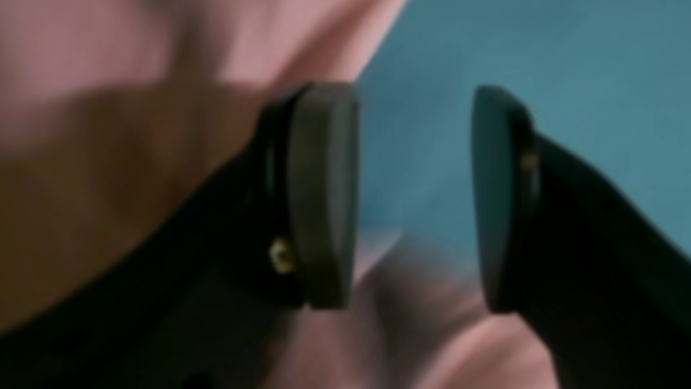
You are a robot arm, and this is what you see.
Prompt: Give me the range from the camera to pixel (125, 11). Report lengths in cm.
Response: The depth is 15 cm.

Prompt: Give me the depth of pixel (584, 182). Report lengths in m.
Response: Maybe 0.08 m.

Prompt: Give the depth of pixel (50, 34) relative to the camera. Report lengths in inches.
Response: It's about 6 in away.

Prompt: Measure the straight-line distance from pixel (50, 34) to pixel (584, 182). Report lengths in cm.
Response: About 14 cm, straight-line.

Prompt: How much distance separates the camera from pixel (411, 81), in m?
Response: 0.16 m, roughly.

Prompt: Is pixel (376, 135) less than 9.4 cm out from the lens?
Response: No

